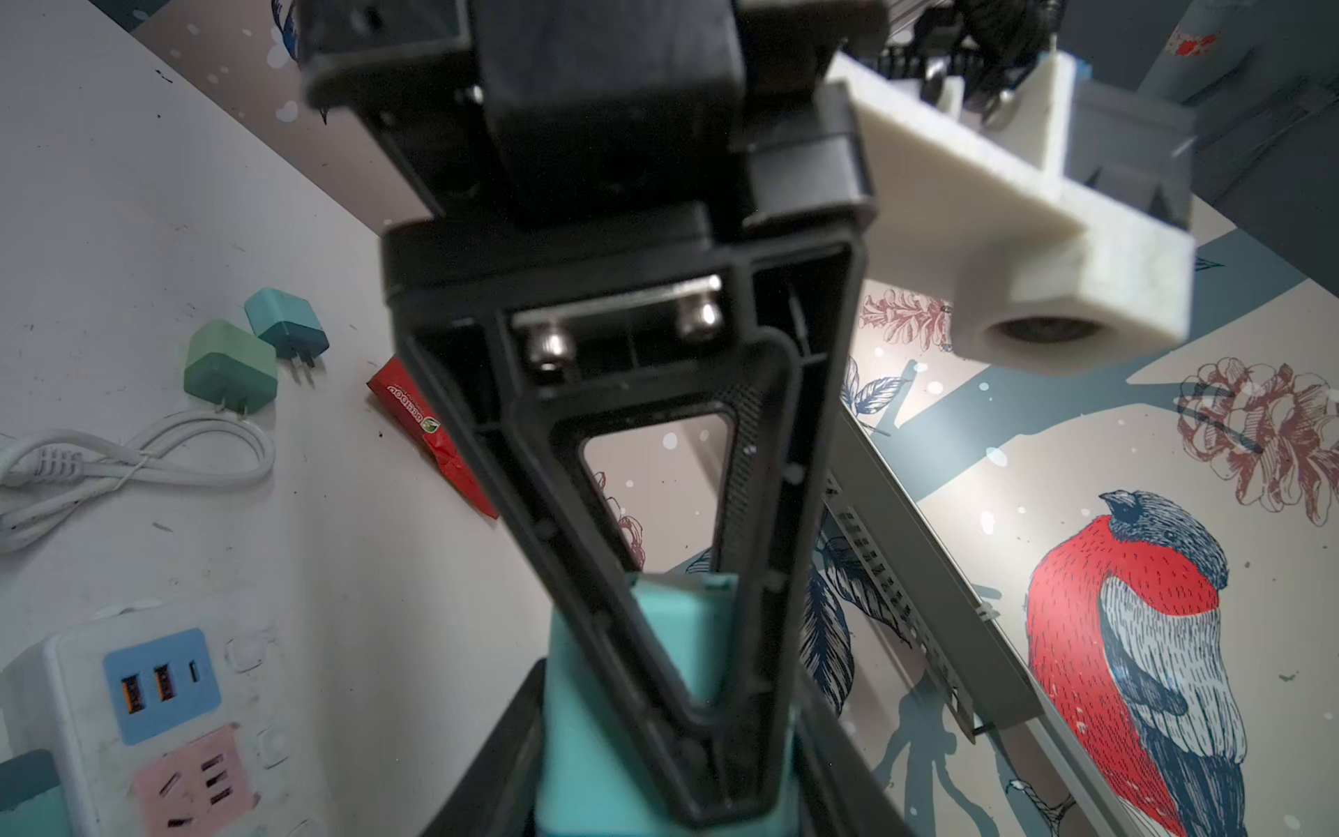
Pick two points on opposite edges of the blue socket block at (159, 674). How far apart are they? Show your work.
Actual span: about 3.4 cm
Opposite edges: (150, 641), (174, 727)
Apparent span = sqrt((174 - 150)^2 + (727 - 641)^2) = 89 px
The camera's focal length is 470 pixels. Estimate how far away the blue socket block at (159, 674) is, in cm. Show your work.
Depth = focal length * actual span / apparent span = 470 * 3.4 / 89 = 18.0 cm
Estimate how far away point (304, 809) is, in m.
0.21
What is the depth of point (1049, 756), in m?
0.43
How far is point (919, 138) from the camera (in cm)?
8.0
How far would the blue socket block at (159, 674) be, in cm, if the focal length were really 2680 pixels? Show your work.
Depth = focal length * actual span / apparent span = 2680 * 3.4 / 89 = 102.4 cm
